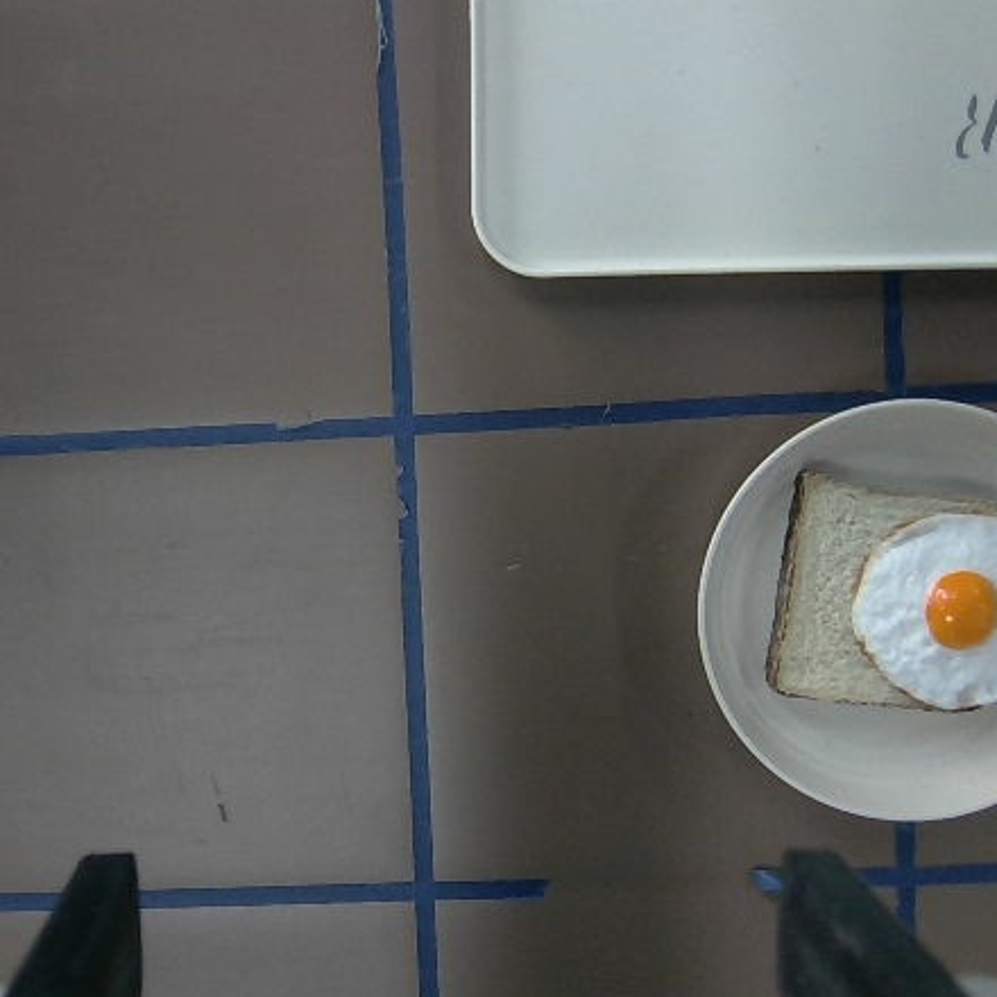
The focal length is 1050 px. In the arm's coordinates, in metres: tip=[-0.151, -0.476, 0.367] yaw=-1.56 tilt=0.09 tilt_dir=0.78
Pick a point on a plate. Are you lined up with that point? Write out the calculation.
Plate: at (868, 760)
Spot straight below the gripper: (438, 583)
Error right in the picture ≈ 0.209 m
Error up in the picture ≈ -0.087 m
Picture right, in the arm's axes = (cos(yaw), sin(yaw)) = (cos(-1.56), sin(-1.56)) = (0.011, -1.000)
Picture up, in the arm's axes = (-sin(yaw), cos(yaw)) = (1.000, 0.011)
Move = error right × picture right + error up × picture up = 0.209 × (0.011, -1.000) + (-0.087) × (1.000, 0.011) = (-0.085, -0.210) m
Goal = tip + move = (-0.151, -0.476) + (-0.085, -0.210) = (-0.236, -0.686) m
Distance to move = √((-0.085)² + (-0.210)²) = 0.227 m
Lined up (within 0.02 m)? 0.227 ≥ 0.02, so no
